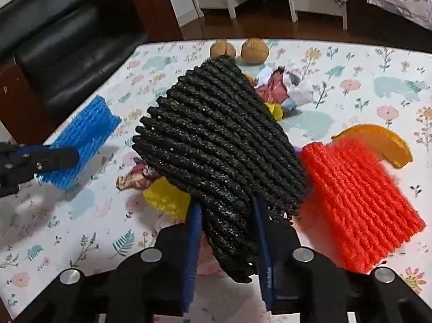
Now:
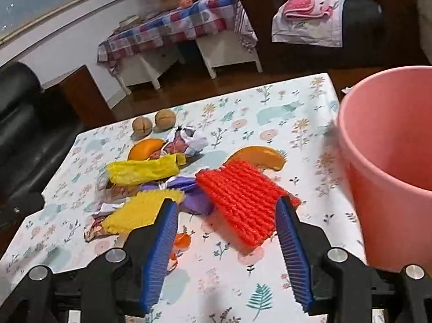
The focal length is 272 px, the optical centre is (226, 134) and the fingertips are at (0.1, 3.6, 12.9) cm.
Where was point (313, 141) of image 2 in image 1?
out of view
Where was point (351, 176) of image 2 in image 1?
out of view
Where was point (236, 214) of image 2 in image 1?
[349, 224]
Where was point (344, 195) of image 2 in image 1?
out of view
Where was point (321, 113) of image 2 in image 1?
out of view
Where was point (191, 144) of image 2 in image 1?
[293, 96]
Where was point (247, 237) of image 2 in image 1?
[353, 261]
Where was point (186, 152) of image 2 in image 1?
[283, 105]
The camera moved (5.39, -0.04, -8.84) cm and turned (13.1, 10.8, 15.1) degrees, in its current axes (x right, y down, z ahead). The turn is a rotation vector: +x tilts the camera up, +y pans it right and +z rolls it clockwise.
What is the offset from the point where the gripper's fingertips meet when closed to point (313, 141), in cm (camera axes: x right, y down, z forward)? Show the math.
Same point in image 1: out of view, so can't triangulate
Depth by eye ≈ 30.2 cm
Right of the camera ≈ 10.0 cm
Down from the camera ≈ 0.8 cm
Offset = (right, down, depth) - fingertips = (10.0, 0.8, 30.2) - (0.1, 3.6, 12.9) = (9.9, -2.8, 17.3) cm
Between the fingers? no
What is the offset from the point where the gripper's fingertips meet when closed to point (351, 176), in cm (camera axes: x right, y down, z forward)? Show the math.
Same point in image 1: out of view, so can't triangulate
Depth by eye ≈ 24.0 cm
Right of the camera ≈ 12.0 cm
Down from the camera ≈ 4.0 cm
Offset = (right, down, depth) - fingertips = (12.0, 4.0, 24.0) - (0.1, 3.6, 12.9) = (11.9, 0.4, 11.1) cm
Between the fingers? no
